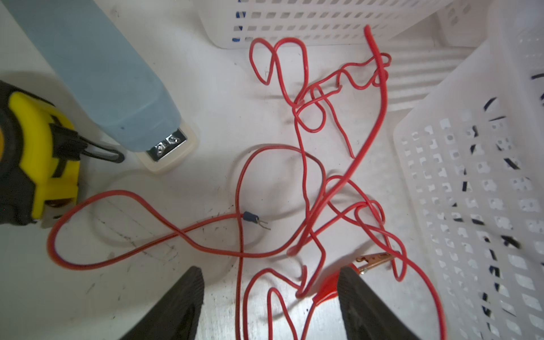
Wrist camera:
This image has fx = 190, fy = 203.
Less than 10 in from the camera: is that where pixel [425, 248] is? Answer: Yes.
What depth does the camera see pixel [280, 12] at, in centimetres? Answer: 12.5
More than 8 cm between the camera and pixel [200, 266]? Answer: Yes.
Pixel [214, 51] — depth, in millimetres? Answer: 166
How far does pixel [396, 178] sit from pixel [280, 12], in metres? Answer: 0.171
